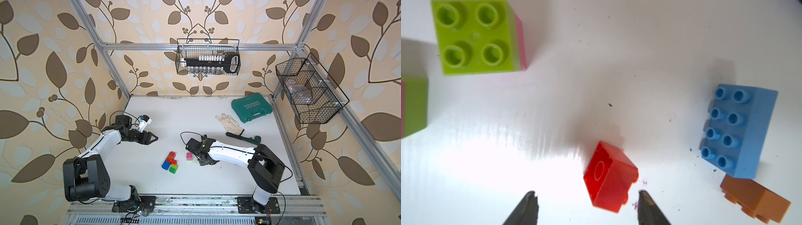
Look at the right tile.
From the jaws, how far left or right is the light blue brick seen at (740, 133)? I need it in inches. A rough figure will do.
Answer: 5 in to the right
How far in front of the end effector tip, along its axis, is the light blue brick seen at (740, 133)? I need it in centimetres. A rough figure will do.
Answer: 5 cm
